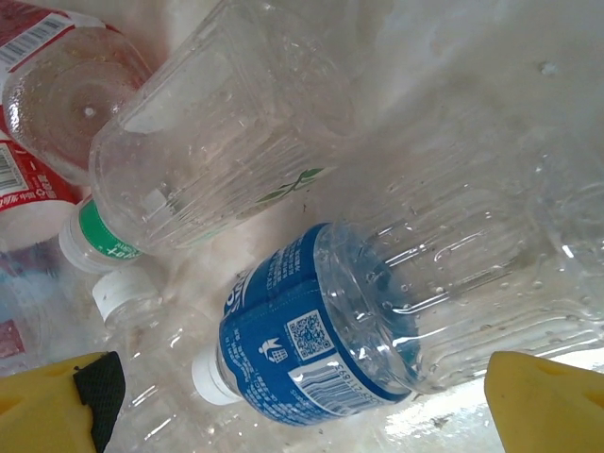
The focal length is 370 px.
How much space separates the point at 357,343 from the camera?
0.351 ft

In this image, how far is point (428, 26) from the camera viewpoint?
13.3 centimetres

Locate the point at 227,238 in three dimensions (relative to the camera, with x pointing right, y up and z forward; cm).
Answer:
(-3.9, -0.4, 19.7)

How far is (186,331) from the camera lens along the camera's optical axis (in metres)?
0.226

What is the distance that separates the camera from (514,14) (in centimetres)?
12.0

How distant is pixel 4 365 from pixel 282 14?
0.286 m

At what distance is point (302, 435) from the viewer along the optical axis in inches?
7.70

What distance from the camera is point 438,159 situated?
0.140 meters

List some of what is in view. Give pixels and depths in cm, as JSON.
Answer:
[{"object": "blue-labelled bottle", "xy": [311, 350], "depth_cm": 10.6}]

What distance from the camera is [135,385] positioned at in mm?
263

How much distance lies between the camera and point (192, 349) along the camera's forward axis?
0.226 meters

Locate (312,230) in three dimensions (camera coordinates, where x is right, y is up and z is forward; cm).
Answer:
(0.3, 0.0, 12.2)

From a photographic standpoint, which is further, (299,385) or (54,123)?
(54,123)

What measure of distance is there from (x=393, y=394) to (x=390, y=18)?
133 millimetres

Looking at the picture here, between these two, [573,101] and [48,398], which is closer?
[48,398]

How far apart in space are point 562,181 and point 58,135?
196 millimetres

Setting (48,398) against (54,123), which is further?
(54,123)

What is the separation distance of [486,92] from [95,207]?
0.168m
